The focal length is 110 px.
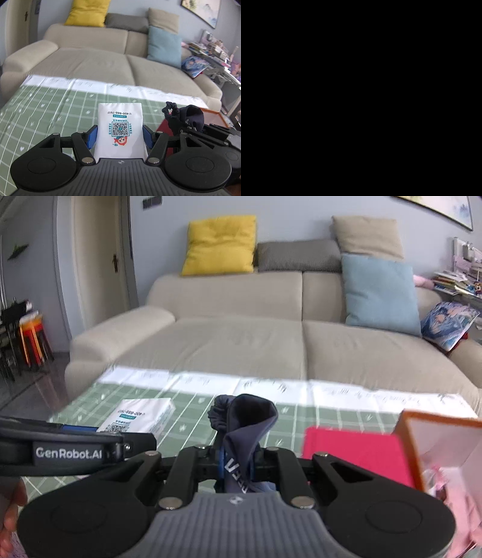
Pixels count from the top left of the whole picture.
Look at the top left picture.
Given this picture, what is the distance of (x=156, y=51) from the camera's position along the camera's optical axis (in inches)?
39.76

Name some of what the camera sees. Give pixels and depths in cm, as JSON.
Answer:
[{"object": "white tissue pack", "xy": [119, 126], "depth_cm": 14.3}, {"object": "green checked tablecloth", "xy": [45, 108], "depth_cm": 34.2}, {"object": "beige sofa", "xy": [98, 60], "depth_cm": 74.7}]

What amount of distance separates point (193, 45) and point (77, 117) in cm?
166.7

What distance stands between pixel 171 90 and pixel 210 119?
0.333 m

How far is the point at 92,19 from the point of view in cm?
90.9

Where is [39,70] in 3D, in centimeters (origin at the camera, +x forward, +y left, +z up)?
(53.8, 50.5, 18.7)

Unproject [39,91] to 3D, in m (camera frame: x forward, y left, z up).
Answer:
(0.399, 0.358, 0.040)

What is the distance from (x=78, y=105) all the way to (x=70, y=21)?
104.9cm

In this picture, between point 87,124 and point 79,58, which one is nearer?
point 87,124

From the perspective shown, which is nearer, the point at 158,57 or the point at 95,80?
the point at 95,80

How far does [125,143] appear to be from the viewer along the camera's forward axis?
130mm

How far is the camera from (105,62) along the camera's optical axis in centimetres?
75.1

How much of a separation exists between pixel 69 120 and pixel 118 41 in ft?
3.276

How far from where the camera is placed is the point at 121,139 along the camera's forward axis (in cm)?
13.3

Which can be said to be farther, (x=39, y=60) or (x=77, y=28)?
(x=77, y=28)

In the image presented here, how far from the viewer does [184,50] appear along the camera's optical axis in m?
1.202

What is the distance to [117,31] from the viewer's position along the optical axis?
101.6cm

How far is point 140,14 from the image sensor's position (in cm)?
104.0
